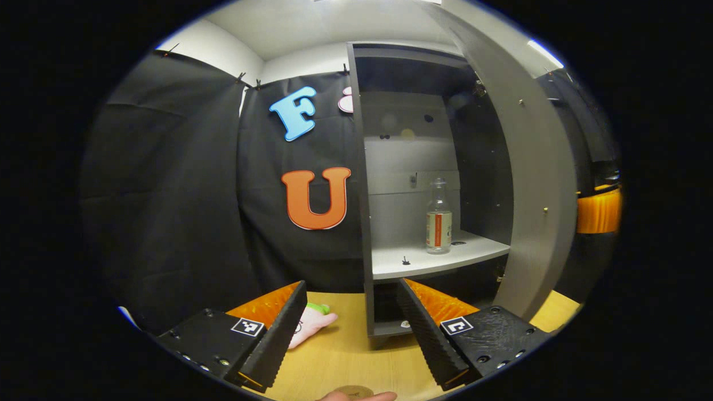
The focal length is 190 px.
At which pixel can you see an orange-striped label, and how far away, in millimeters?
[437,219], 382 millimeters

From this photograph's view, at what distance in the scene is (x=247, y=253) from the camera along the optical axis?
2.339ft

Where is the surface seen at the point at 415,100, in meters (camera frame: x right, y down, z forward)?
(0.229, -0.441, 0.581)

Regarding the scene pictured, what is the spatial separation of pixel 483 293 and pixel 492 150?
0.46m

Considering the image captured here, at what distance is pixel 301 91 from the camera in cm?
80.9

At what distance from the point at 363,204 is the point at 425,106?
56.4 cm

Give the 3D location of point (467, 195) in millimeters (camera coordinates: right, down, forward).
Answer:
(367, -20, 523)

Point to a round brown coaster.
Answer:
[354,391]

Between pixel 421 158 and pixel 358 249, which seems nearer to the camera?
pixel 421 158

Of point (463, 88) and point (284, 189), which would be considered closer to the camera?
point (463, 88)

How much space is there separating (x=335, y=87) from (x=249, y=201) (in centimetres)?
81.6

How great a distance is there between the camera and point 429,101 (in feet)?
1.90

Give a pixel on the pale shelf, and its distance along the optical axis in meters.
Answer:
[431,261], 0.339 meters

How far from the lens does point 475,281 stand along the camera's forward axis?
0.42 meters

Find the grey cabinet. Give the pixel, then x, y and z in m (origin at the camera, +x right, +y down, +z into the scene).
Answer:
(411, 161), at (0.183, -0.145, 0.573)

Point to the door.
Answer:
(535, 178)

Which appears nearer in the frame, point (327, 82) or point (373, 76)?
point (373, 76)

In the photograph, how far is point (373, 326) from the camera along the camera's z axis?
1.031ft

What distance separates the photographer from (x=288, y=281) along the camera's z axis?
760mm

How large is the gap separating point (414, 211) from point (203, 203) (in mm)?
802

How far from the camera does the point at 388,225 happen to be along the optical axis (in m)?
0.57

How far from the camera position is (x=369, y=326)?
0.32 metres
